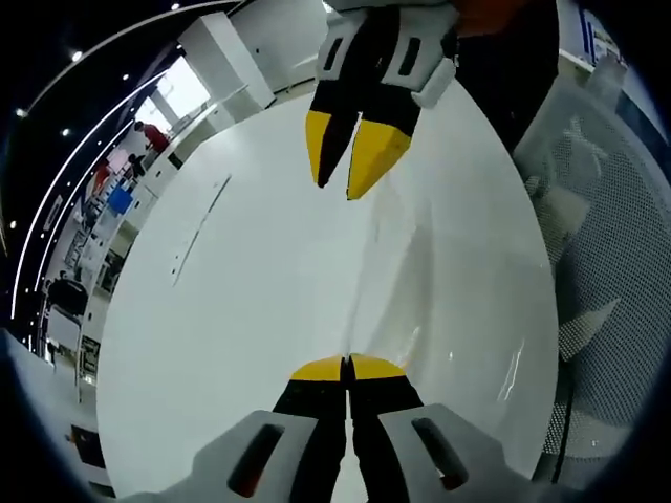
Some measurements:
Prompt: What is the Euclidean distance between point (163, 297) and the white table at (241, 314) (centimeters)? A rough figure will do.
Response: About 26 cm.

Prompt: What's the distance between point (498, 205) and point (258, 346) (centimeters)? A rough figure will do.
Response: About 32 cm.

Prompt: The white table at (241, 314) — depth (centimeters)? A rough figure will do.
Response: About 25 cm.

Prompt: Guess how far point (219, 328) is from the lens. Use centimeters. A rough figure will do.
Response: About 25 cm.

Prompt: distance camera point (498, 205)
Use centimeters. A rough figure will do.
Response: About 21 cm.

